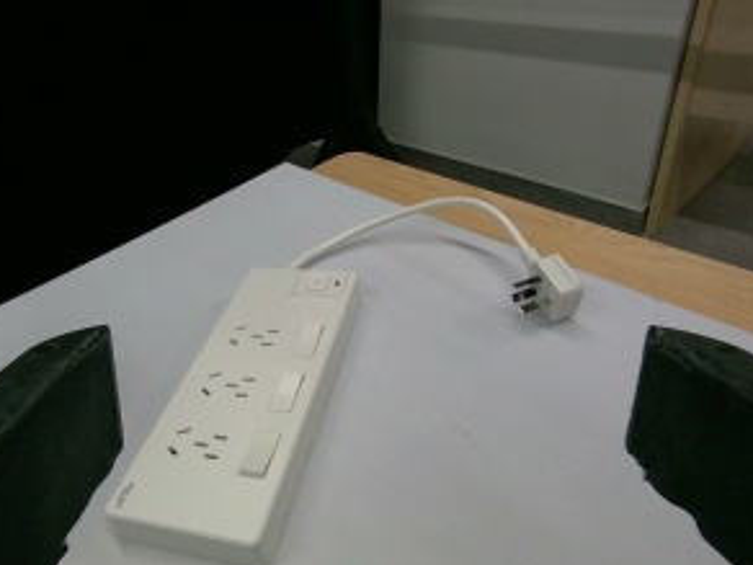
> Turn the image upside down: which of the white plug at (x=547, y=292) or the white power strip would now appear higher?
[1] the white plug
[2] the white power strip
2
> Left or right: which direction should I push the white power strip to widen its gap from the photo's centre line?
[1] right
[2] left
2
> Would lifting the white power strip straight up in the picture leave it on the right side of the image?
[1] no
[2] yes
1
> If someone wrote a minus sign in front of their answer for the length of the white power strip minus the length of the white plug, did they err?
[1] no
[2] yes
2
